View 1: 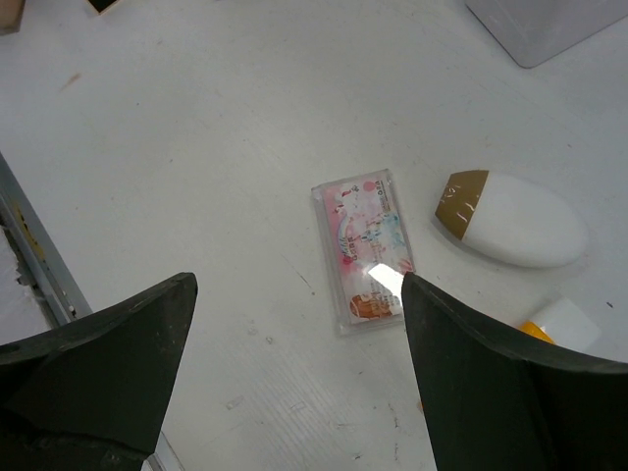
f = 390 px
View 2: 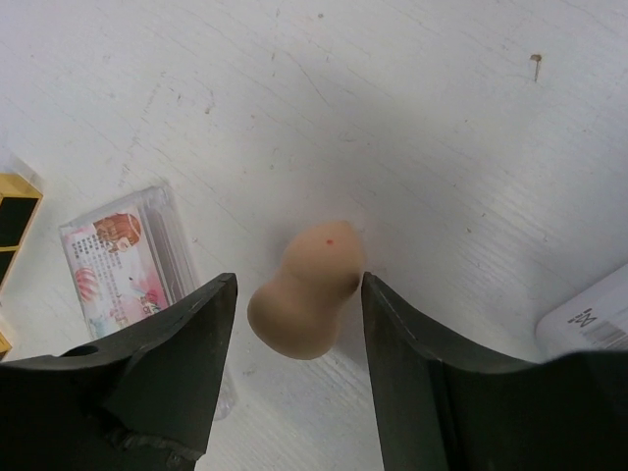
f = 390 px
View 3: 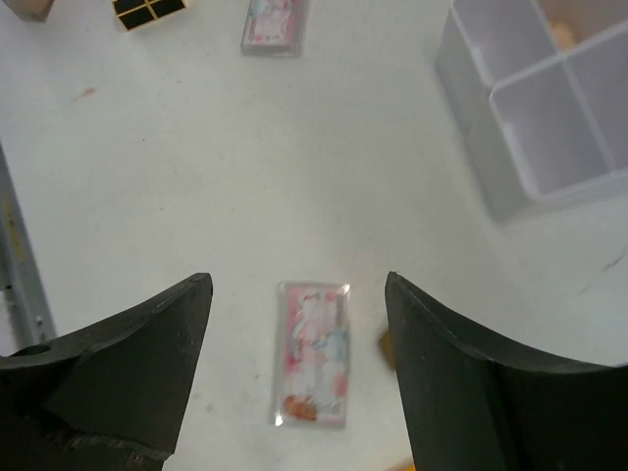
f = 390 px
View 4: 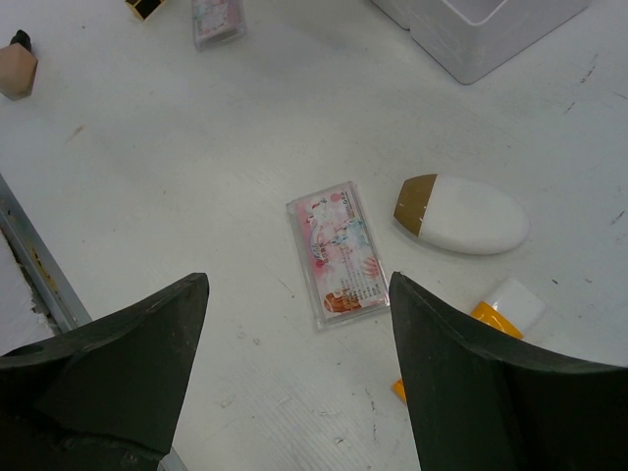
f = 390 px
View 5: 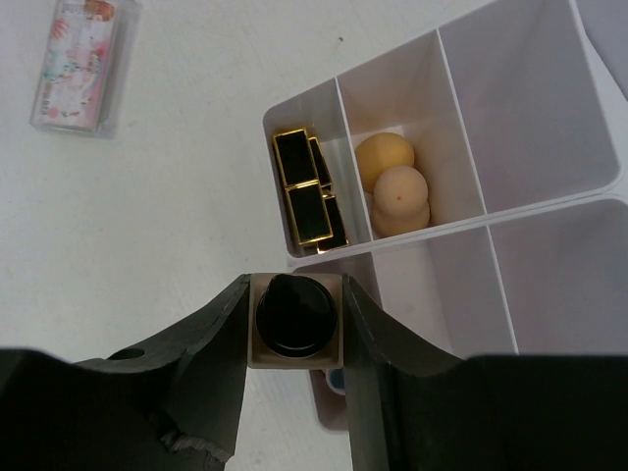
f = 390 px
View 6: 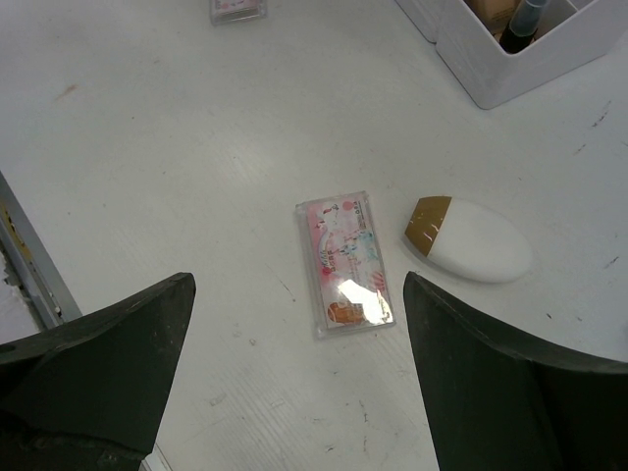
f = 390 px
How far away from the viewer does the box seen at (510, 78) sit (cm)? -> Roughly 32.0 cm
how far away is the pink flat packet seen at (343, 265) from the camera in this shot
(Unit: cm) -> Roughly 31.4 cm
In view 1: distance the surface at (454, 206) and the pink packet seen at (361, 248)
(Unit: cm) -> Roughly 7.2 cm
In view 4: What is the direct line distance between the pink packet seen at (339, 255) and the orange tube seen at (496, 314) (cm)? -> Roughly 12.3 cm
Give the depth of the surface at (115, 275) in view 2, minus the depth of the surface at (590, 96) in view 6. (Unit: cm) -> -16.3 cm
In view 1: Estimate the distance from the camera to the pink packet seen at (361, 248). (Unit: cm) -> Roughly 28.3 cm
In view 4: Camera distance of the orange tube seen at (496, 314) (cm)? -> Roughly 26.4 cm
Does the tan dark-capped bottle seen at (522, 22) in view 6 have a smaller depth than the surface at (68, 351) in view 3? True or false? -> False
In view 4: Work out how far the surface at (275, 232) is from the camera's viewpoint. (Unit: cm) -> Roughly 35.3 cm
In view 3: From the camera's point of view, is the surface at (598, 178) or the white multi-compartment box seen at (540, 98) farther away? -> The white multi-compartment box seen at (540, 98)
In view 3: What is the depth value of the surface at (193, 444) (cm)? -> Roughly 31.9 cm
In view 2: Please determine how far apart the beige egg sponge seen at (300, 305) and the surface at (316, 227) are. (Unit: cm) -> Roughly 3.3 cm
